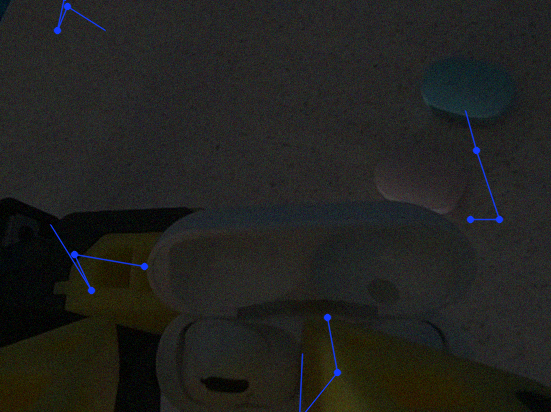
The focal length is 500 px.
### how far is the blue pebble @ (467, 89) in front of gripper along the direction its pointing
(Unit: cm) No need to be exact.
26

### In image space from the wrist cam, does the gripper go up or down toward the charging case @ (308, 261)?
up

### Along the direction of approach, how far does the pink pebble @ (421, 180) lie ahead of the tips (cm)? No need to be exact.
23

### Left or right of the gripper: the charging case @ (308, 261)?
right

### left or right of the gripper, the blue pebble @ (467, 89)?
right

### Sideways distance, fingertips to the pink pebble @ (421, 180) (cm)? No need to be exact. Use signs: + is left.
-14

